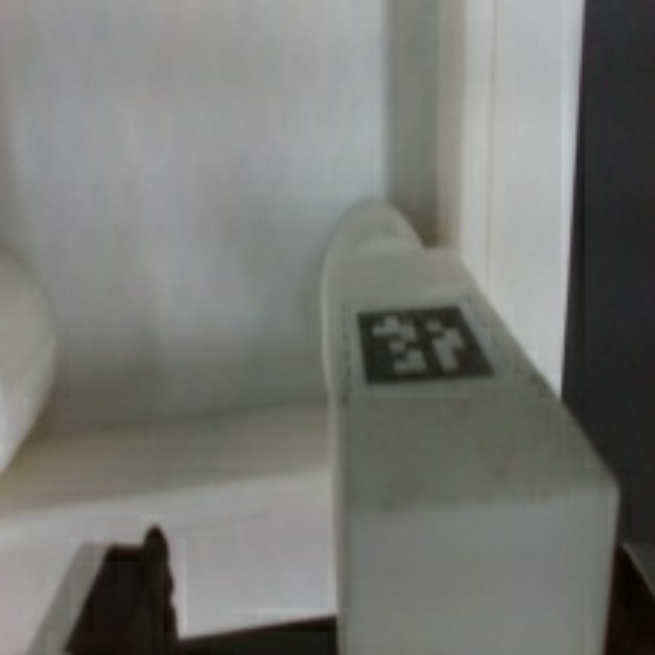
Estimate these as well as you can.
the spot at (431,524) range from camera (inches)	2.2
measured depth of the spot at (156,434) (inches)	5.5
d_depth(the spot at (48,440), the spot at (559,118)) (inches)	1.3
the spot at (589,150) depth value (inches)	5.5
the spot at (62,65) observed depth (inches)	5.0
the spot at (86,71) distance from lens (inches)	5.0
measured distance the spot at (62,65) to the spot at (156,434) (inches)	2.5
